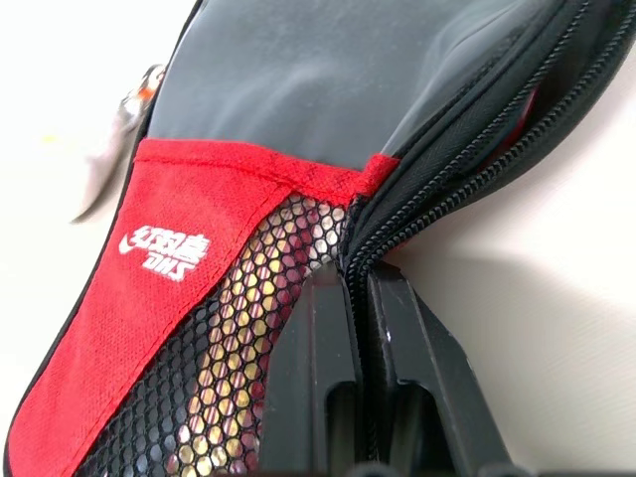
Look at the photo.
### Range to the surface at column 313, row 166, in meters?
Estimated at 0.108 m.

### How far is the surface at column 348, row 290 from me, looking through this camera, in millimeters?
I'd estimate 83 mm.

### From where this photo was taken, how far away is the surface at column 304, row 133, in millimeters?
Around 117 mm.

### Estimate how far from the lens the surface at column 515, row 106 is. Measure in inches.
Close to 3.1 in.

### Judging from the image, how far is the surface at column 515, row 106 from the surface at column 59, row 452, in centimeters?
Just about 15.3 cm.

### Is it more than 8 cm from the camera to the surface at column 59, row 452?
Yes.

